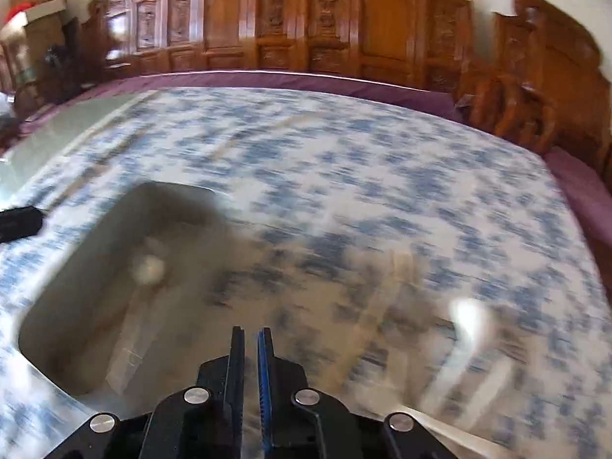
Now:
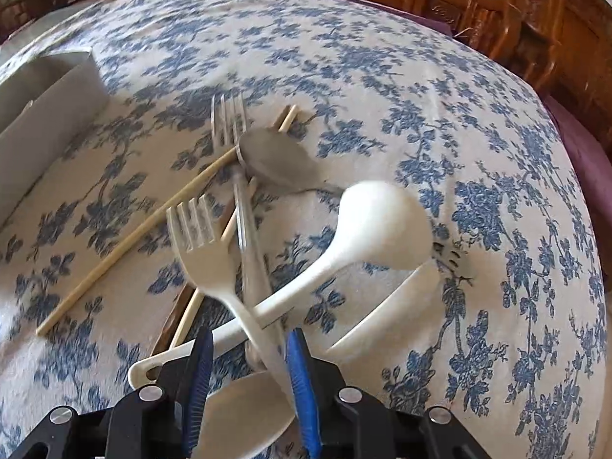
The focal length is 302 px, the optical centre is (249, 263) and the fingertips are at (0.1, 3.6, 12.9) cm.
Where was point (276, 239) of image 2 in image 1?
[422, 369]
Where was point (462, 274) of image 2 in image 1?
[521, 360]
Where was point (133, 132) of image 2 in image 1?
[284, 284]
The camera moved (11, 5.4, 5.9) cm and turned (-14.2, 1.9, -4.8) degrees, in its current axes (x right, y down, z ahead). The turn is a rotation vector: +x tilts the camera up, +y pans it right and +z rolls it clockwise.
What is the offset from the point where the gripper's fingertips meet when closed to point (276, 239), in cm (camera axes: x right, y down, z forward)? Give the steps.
Same point in image 1: (422, 369)
Lens distortion: too large to triangulate
Depth ≈ 15.9 cm
Right of the camera = (x − centre x) × depth ÷ focal length = (276 − 249) × 15.9 ÷ 302 = 1.4 cm
Down from the camera = (y − centre y) × depth ÷ focal length = (239 − 263) × 15.9 ÷ 302 = -1.3 cm
From the fingertips = (right, down, depth) − fingertips = (1.4, -1.3, 15.9) − (0.1, 3.6, 12.9) = (1.3, -4.9, 3.0) cm
Between the fingers? no
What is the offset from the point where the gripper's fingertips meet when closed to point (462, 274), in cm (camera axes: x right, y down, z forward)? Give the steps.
Same point in image 1: (521, 360)
Lens distortion: too large to triangulate
Depth ≈ 14.7 cm
Right of the camera ≈ 12.6 cm
Down from the camera ≈ 0.7 cm
From the fingertips = (right, down, depth) − fingertips = (12.6, 0.7, 14.7) − (0.1, 3.6, 12.9) = (12.5, -2.9, 1.8) cm
Between the fingers? no
